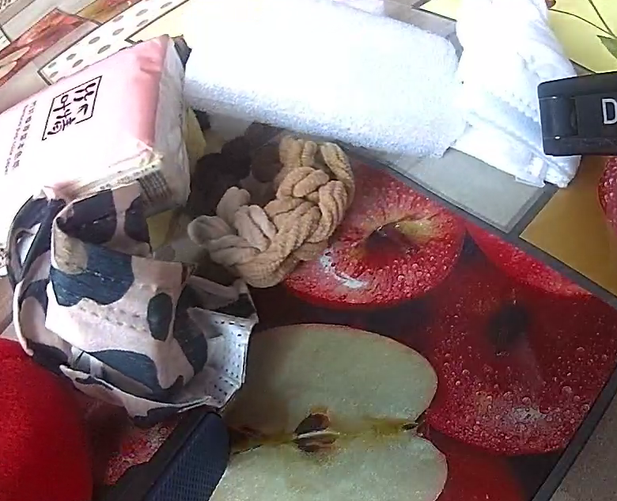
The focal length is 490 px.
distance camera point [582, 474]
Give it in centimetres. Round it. 9 centimetres
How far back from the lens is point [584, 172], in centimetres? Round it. 14 centimetres
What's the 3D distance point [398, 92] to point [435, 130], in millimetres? 18 millimetres
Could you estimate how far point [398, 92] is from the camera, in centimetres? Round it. 14 centimetres
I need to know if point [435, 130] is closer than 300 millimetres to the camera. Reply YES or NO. YES
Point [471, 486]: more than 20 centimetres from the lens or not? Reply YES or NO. NO
